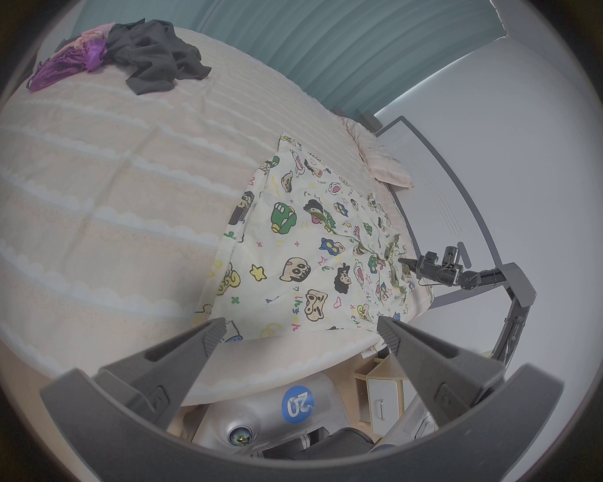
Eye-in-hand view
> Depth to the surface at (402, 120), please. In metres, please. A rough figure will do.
1.08m.
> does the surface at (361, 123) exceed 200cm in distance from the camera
No.
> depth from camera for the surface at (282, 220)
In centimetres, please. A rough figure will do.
25cm.
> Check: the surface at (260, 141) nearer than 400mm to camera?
Yes.
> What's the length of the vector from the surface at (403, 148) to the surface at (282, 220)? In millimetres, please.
1365mm.
